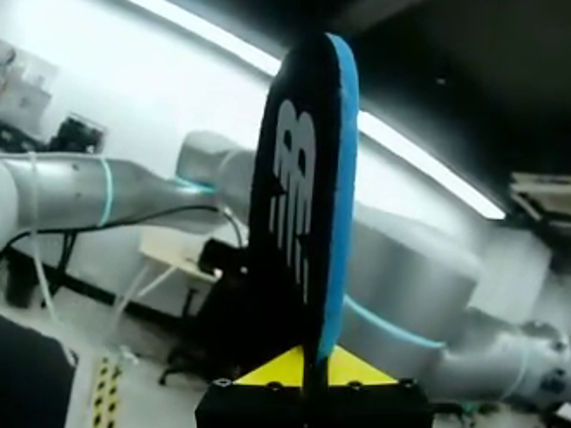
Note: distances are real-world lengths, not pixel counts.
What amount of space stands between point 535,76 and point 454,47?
747 mm

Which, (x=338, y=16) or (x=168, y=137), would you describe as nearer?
(x=338, y=16)

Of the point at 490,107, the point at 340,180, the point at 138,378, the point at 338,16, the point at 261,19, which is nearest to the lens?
the point at 340,180

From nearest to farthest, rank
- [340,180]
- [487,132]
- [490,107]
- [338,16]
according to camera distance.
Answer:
1. [340,180]
2. [338,16]
3. [490,107]
4. [487,132]

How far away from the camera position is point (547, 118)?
2.658 meters

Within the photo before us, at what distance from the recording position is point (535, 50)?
6.856 feet

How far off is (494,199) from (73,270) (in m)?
4.347

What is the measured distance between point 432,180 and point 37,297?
13.164 ft

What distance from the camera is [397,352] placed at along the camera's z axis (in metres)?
0.294

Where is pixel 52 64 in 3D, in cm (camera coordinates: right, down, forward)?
(-199.5, -122.8, 242.7)

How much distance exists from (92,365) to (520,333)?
230.9cm

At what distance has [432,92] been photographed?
3.341 meters

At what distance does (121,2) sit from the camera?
8.488 ft

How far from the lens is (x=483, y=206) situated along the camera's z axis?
150.78 inches

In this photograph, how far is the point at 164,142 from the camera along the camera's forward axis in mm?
2856

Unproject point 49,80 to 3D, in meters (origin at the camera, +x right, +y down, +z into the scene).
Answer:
(-2.003, -1.090, 2.431)

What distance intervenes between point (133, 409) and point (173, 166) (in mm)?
1901

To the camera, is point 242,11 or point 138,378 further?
point 242,11

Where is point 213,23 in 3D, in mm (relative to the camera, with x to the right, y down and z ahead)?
(-584, -1453, 2491)

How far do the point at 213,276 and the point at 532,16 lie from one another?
9.870 feet

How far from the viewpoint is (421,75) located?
3.238 meters

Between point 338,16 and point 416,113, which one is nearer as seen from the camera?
point 338,16

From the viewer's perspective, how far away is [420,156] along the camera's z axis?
333.4 centimetres
